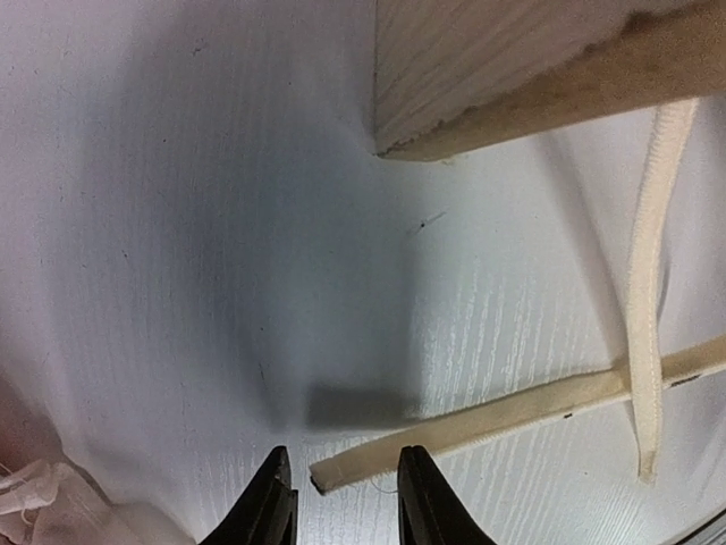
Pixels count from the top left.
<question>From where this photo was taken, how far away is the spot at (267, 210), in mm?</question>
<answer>about 91 millimetres</answer>
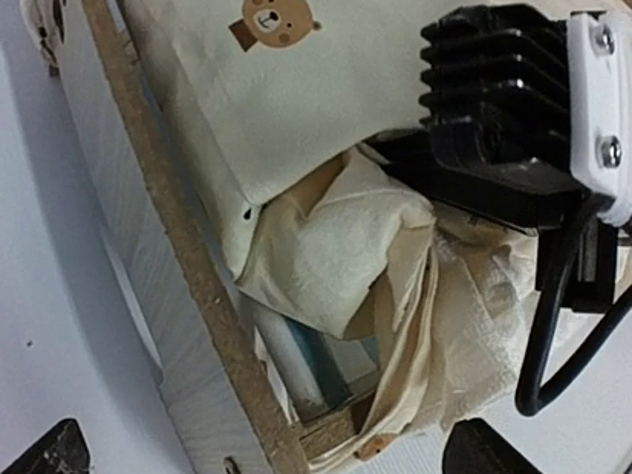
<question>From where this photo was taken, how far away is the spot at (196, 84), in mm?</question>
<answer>about 186 millimetres</answer>
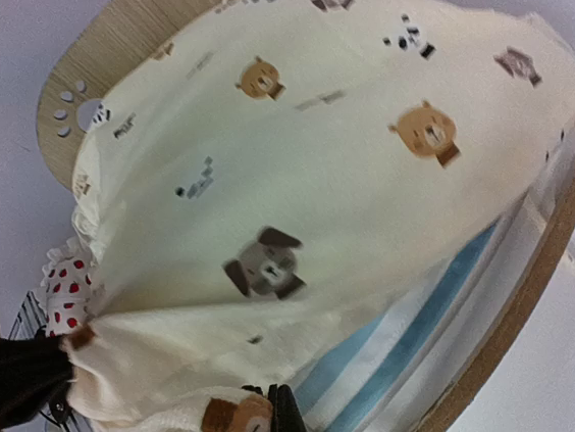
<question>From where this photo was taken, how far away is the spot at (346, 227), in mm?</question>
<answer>about 139 millimetres</answer>
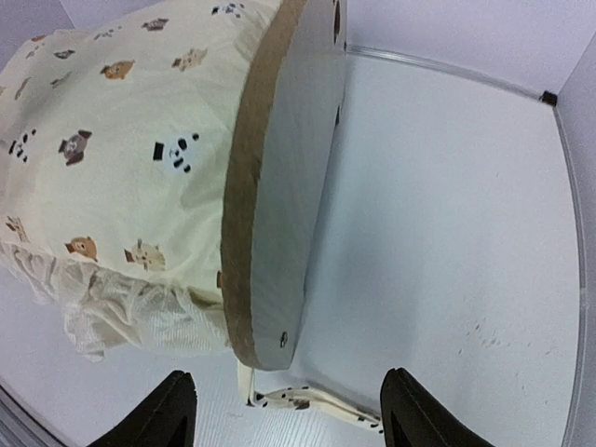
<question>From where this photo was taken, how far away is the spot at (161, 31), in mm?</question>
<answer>about 261 millimetres</answer>
